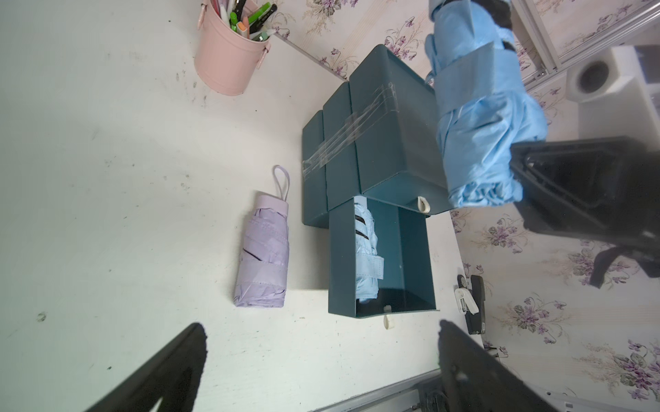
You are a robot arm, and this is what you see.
From the end effector fingertips to the purple umbrella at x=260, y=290 it is 9.5 in.
From the end effector fingertips to the pink bucket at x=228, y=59 it is 16.0 in.
